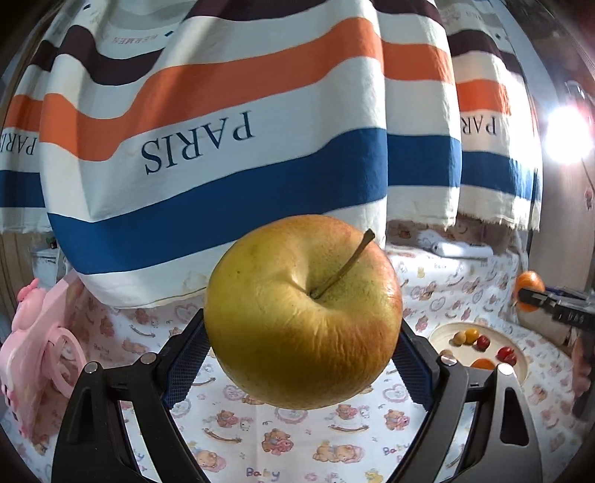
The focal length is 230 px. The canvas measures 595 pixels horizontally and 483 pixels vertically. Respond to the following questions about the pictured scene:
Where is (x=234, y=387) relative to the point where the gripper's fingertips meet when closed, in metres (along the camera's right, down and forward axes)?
(-0.075, 0.135, 0.104)

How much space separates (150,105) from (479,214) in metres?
0.481

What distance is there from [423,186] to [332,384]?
0.248 meters

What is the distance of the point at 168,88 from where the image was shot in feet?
0.520

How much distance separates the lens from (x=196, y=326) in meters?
0.090

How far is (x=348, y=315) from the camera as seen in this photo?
0.246ft

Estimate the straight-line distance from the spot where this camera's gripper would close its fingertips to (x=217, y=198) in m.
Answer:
0.138

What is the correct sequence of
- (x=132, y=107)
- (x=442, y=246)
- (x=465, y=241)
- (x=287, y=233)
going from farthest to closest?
(x=465, y=241), (x=442, y=246), (x=132, y=107), (x=287, y=233)

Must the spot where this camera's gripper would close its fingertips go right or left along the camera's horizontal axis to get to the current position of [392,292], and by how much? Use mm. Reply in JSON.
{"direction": "right", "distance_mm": 38}

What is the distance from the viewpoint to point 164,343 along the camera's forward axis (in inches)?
10.52

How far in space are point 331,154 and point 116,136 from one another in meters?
0.229

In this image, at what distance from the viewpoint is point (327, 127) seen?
0.612 ft

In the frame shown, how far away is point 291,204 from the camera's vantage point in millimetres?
220

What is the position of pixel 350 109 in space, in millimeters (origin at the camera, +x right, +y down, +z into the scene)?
(46, -119, 167)

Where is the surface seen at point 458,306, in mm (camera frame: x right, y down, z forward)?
(316, 114, 354)

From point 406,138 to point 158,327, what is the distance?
1.320ft

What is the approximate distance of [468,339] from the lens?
0.287 metres

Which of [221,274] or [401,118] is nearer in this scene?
[221,274]

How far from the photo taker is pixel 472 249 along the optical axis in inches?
12.39

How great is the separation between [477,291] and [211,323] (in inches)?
19.23

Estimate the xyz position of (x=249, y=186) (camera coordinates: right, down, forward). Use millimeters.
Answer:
(-45, -60, 212)

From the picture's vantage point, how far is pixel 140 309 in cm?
25.1

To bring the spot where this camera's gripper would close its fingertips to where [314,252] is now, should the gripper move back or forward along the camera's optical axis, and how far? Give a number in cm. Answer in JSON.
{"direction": "back", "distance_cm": 4.2}

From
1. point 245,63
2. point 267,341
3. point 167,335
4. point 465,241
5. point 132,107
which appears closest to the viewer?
point 267,341

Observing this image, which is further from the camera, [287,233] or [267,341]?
[287,233]

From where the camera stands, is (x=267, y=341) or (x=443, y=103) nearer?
(x=267, y=341)

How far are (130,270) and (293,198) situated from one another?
0.188 m
